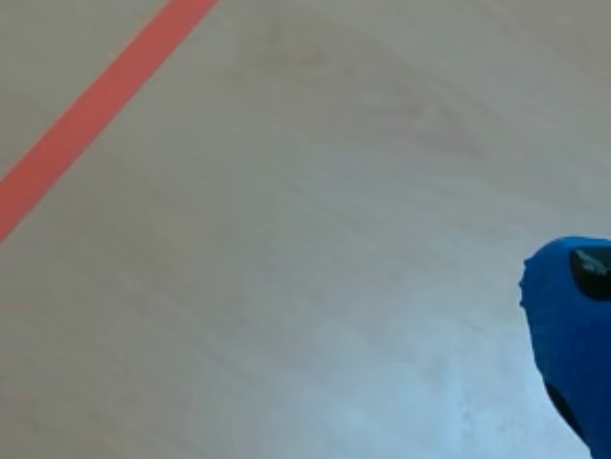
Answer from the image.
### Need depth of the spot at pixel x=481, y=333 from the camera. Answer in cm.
Maybe 36.2 centimeters.

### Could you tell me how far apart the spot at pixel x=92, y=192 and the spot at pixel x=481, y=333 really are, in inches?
Around 7.3 inches.

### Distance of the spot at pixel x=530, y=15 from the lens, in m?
About 0.458 meters.

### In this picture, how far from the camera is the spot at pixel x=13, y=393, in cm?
Estimated at 31.7 centimeters.

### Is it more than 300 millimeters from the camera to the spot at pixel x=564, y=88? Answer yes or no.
Yes.

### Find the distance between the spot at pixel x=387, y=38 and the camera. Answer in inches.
Approximately 17.1 inches.

